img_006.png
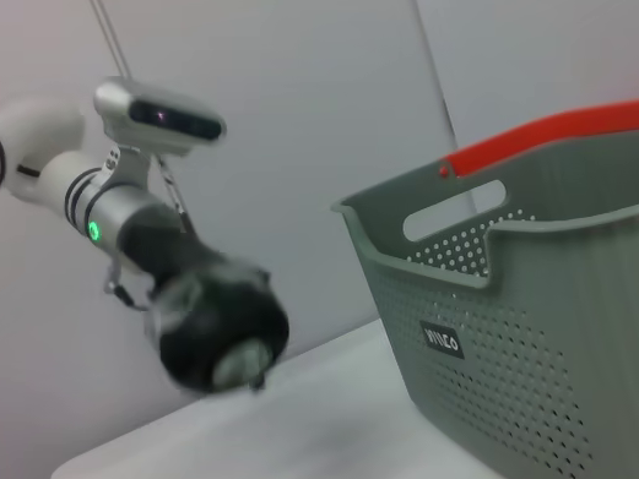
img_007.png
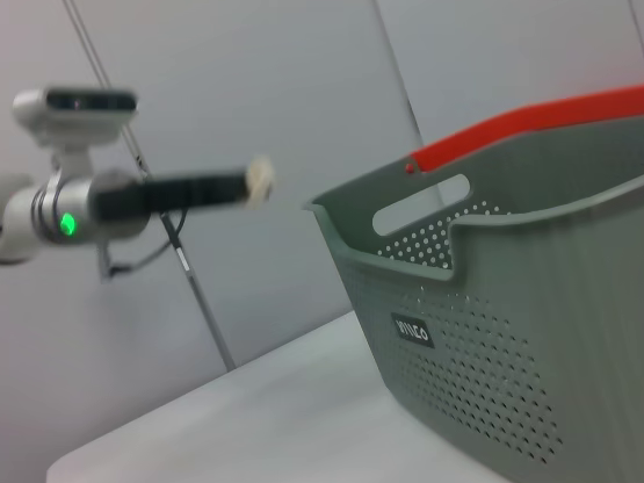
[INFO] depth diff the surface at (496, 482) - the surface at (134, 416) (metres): -0.399
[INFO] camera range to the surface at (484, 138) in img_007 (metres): 0.704
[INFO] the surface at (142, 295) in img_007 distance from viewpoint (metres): 0.870
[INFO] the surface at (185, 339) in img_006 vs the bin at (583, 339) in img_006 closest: bin at (583, 339) in img_006
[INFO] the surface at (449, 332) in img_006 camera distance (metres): 0.492
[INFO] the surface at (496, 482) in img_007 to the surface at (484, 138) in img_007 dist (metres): 0.347
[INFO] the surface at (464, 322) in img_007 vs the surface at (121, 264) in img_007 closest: surface at (464, 322) in img_007
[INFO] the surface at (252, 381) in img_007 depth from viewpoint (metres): 0.840
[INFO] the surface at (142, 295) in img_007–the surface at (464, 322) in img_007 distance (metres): 0.539
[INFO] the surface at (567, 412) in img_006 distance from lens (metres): 0.395
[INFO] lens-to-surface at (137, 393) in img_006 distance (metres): 0.890
